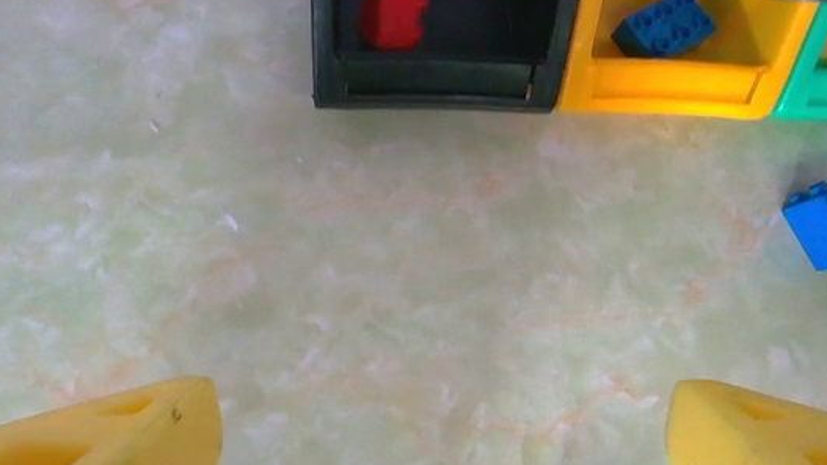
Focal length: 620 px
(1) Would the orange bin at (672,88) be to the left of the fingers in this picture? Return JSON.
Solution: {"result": false}
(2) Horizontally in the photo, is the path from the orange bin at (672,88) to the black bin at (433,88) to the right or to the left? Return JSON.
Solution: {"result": "left"}
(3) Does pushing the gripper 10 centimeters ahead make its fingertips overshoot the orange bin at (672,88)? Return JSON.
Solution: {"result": false}
